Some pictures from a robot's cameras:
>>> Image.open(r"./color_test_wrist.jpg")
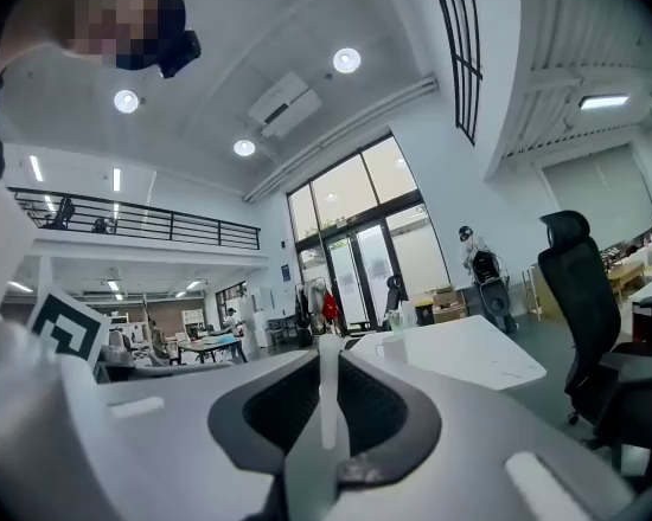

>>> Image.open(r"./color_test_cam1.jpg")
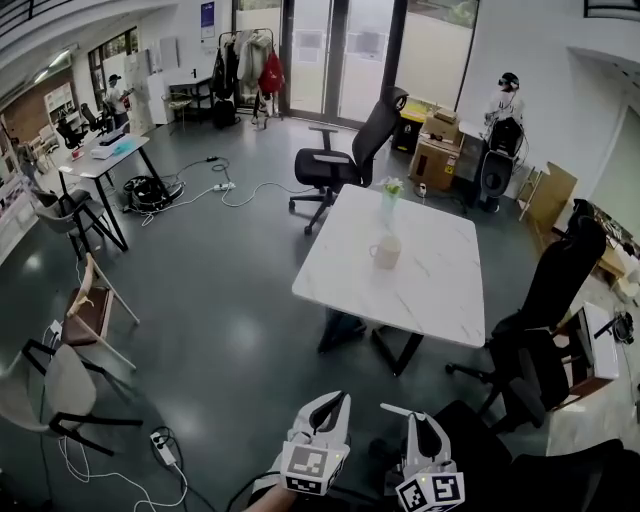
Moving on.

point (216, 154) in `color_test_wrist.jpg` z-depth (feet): 14.8
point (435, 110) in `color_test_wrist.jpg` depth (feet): 8.9
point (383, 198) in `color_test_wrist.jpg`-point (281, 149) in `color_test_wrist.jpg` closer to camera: point (383, 198) in `color_test_wrist.jpg`
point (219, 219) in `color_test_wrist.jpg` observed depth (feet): 15.0
